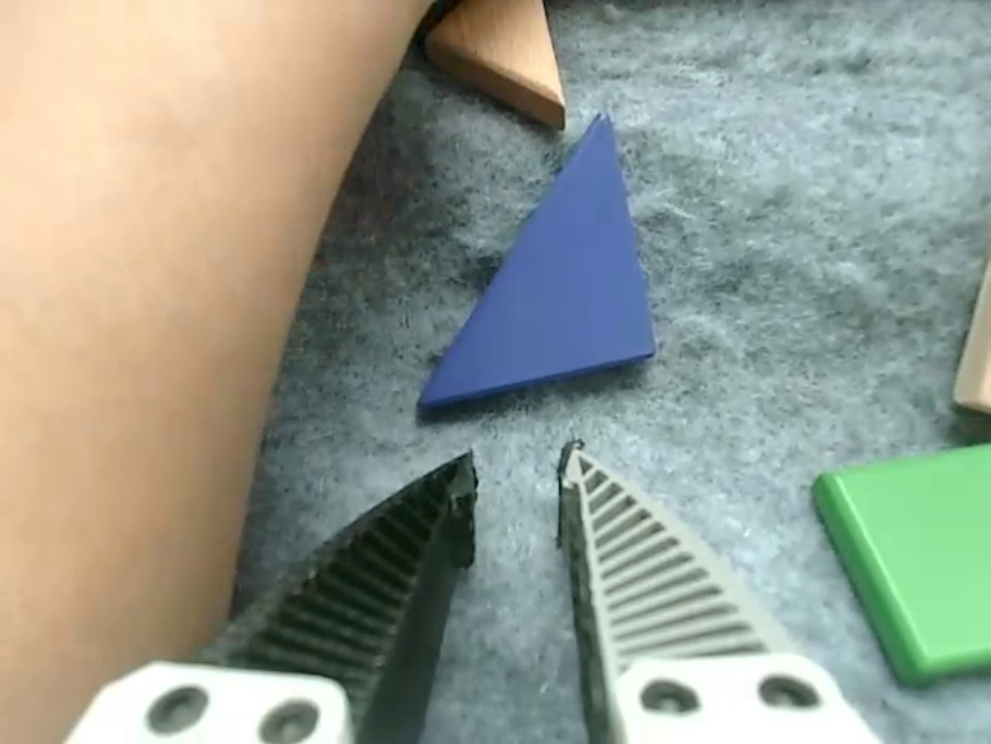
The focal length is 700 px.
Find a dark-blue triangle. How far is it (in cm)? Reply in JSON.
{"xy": [562, 310], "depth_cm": 13.3}
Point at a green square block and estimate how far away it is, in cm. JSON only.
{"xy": [906, 523], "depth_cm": 12.3}
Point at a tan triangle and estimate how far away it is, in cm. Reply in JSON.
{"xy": [493, 45], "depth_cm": 14.3}
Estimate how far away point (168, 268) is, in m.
0.084
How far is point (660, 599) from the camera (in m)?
0.089
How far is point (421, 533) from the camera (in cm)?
10.9
